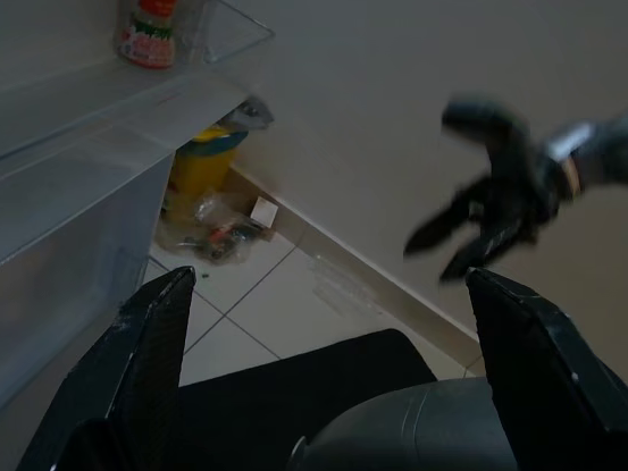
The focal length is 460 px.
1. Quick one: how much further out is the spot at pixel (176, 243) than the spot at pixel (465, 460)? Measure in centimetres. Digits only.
79.7
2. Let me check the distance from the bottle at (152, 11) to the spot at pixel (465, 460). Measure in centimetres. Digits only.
40.4
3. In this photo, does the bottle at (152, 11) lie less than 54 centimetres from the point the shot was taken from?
yep
